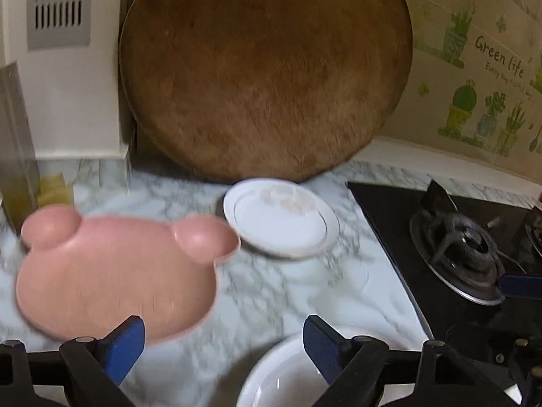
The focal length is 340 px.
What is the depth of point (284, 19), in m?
0.312
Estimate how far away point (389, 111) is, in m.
0.419
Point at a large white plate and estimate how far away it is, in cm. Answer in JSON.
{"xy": [279, 216], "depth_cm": 44.4}
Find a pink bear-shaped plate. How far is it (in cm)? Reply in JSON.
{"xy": [88, 273], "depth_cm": 32.7}
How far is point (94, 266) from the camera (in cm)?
33.5
